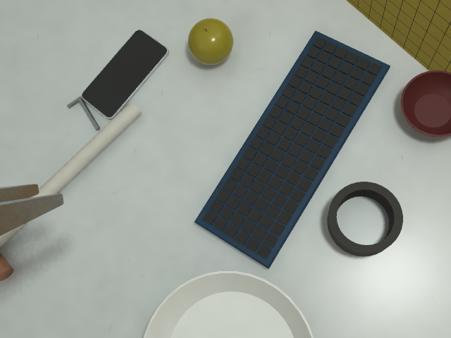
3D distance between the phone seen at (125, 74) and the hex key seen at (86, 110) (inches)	3.5
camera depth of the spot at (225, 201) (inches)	30.1
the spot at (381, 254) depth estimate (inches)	28.5
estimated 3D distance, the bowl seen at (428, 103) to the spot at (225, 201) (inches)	13.2
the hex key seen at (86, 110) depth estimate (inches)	33.5
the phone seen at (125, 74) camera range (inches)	33.6
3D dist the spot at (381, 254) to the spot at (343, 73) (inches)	10.9
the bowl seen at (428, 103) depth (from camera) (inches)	30.1
